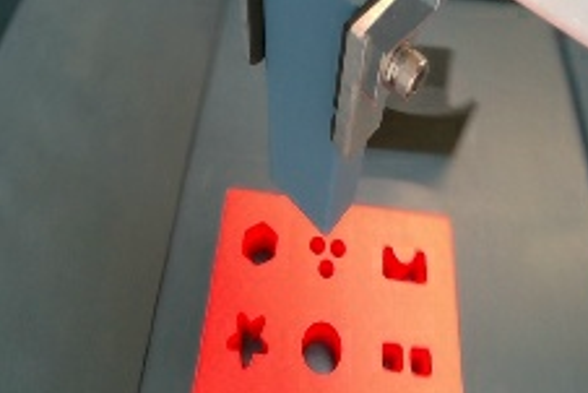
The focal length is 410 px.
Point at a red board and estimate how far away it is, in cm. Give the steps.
Location: (373, 300)
Opposite edges: (201, 343), (459, 343)
Apparent size = 459 − 201 = 258 px
Physical size ≈ 23.0 cm
Depth = focal length × physical size / apparent size = 410 × 23.0 / 258 = 36.6 cm
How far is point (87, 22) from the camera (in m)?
0.433
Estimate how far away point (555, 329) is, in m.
0.413
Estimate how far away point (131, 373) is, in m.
0.390
